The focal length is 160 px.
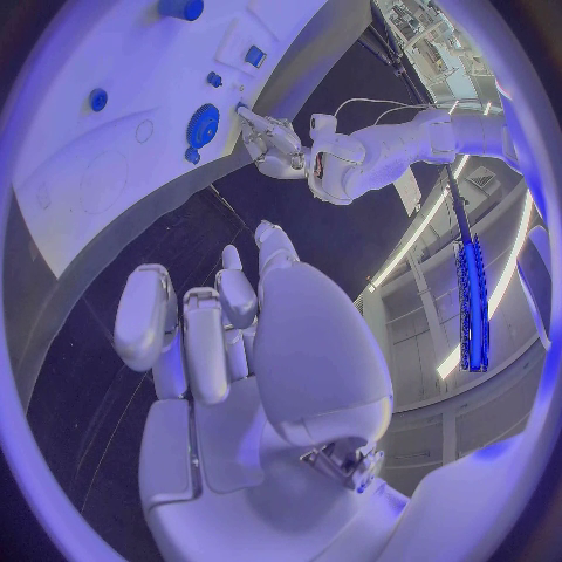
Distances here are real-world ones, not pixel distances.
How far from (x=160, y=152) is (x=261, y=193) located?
33.53 inches

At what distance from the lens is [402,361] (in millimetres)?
2077

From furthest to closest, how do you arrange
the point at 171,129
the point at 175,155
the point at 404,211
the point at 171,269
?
the point at 404,211, the point at 171,269, the point at 175,155, the point at 171,129

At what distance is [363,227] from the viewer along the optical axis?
1003mm

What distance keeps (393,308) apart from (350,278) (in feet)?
7.02

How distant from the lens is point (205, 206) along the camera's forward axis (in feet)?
2.73

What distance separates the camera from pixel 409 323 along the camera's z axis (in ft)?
7.15

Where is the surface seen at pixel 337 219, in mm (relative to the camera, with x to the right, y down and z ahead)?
(421, -334, 995)

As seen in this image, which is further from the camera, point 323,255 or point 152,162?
point 323,255

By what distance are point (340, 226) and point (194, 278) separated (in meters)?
0.95

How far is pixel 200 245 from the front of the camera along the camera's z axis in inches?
31.73

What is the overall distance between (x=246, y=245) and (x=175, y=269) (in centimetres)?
46.4

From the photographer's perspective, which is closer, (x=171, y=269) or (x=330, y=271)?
(x=171, y=269)

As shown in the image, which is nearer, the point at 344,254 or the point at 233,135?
the point at 233,135

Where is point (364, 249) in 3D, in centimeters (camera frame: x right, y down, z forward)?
(66.3, -18.4, 106.0)

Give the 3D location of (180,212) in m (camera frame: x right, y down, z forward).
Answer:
(-0.502, -0.290, 0.716)

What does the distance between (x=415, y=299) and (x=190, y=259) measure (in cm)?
324.0

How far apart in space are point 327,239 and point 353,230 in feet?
0.65

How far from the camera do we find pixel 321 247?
3.499ft

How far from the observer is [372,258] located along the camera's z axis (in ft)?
3.54

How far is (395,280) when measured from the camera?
2.46 m

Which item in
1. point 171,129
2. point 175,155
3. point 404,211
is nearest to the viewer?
point 171,129

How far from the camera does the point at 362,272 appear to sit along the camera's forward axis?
1124mm
